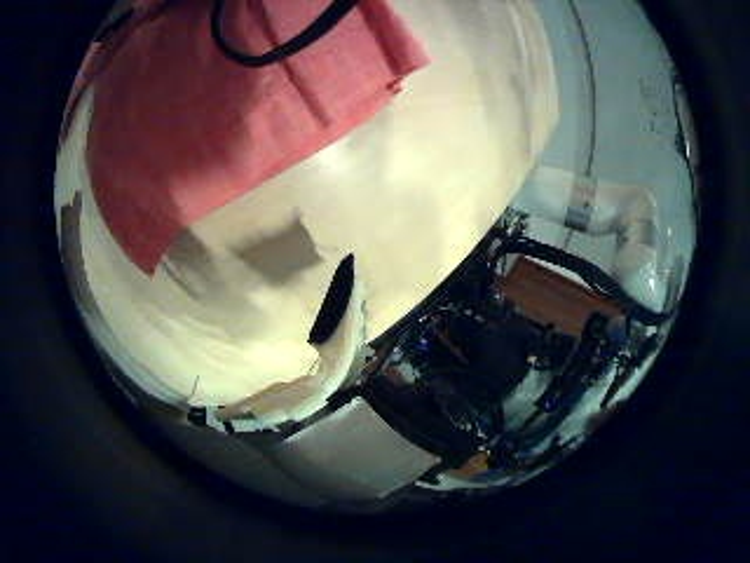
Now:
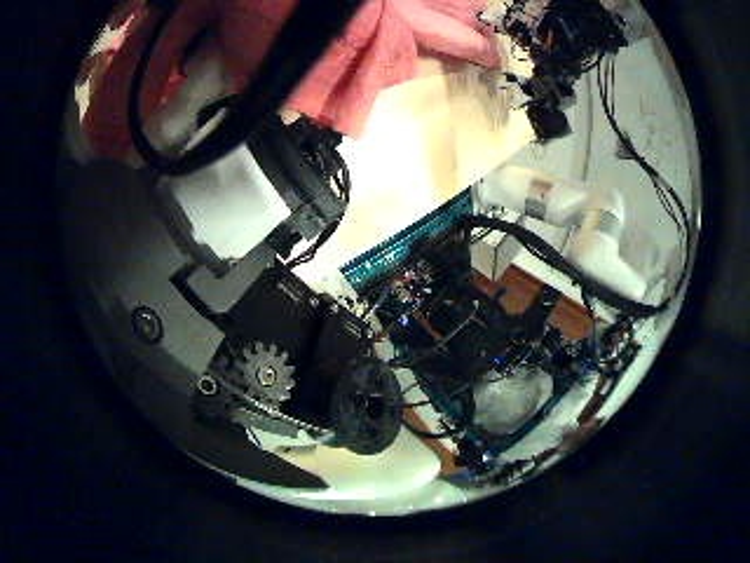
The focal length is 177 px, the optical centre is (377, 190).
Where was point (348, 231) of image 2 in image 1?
[359, 320]
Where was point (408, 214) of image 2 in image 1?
[446, 267]
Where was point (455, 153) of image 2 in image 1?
[501, 165]
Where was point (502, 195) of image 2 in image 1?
[542, 205]
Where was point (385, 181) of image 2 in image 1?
[415, 237]
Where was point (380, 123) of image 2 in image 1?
[404, 131]
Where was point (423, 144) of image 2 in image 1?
[468, 160]
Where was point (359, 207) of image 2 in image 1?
[375, 288]
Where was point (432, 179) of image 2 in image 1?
[476, 210]
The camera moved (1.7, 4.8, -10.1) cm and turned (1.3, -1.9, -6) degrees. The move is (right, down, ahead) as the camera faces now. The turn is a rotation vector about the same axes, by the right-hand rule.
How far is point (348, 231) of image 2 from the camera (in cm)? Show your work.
In image 1: (359, 320)
Lens distortion: too large to triangulate
Estimated depth ≈ 21.3 cm
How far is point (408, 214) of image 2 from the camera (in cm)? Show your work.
In image 1: (446, 267)
Lens distortion: too large to triangulate
Estimated depth ≈ 25.0 cm
